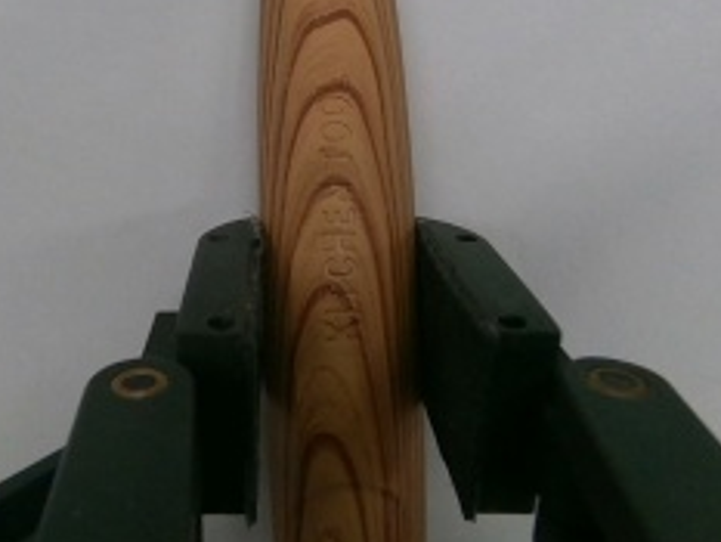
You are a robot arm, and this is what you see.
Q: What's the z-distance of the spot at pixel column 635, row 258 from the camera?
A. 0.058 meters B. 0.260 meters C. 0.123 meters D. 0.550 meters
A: C.
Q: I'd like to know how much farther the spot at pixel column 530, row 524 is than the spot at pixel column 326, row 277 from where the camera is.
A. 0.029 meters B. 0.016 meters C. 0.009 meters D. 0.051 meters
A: A.
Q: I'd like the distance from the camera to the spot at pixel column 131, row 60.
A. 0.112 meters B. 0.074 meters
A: A.
